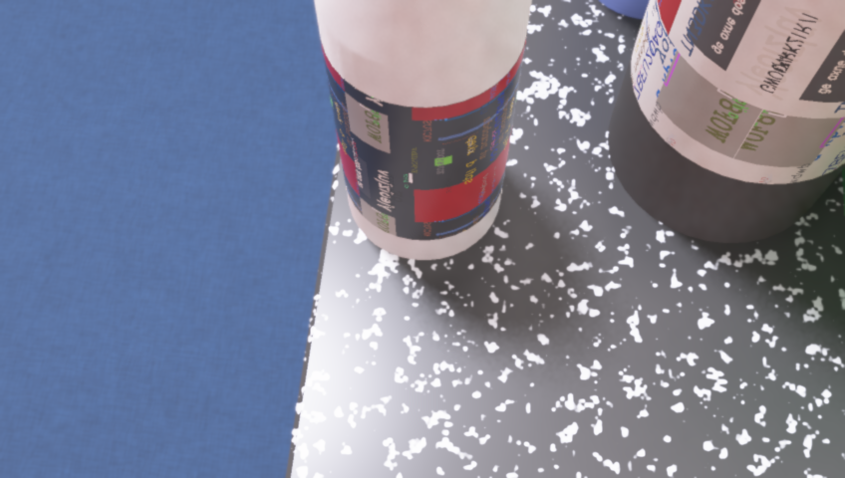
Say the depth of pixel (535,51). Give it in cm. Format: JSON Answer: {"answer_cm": 32.7}
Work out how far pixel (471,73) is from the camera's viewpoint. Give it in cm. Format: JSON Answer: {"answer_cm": 20.2}
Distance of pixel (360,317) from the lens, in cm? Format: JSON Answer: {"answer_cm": 28.1}
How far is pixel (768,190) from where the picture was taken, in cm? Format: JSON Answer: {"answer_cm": 26.0}
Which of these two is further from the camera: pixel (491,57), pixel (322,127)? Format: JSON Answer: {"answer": "pixel (322,127)"}
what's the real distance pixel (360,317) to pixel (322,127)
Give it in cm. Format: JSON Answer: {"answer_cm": 103.6}
